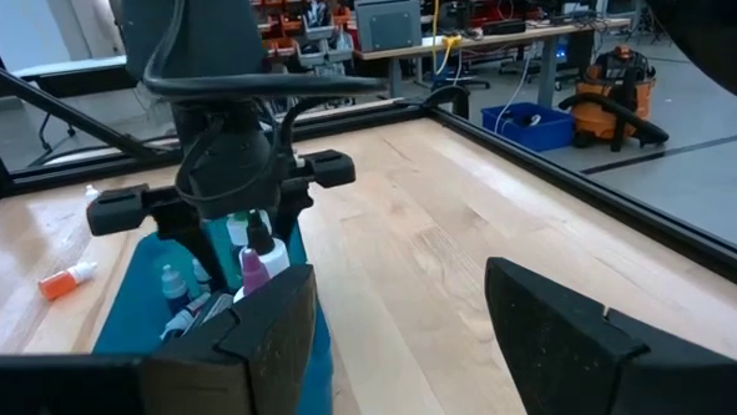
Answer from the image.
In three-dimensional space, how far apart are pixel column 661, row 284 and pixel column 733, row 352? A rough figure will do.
about 7 cm
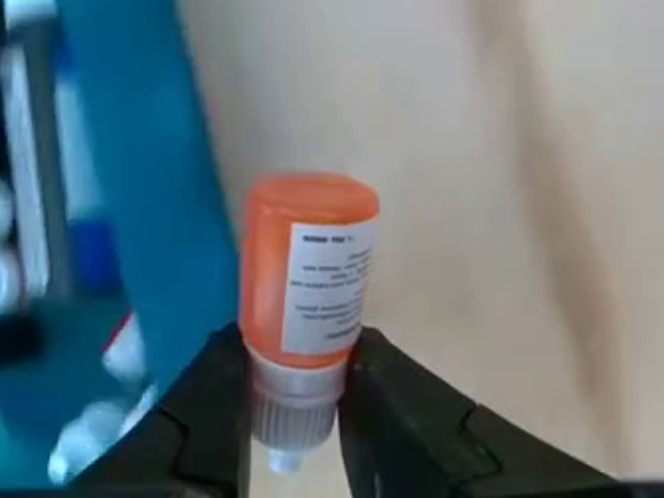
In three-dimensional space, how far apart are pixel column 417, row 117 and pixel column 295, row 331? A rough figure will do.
about 9 cm
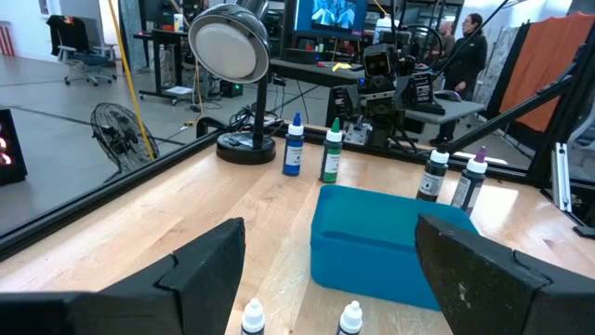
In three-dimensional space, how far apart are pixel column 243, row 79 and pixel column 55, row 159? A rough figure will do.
about 229 cm
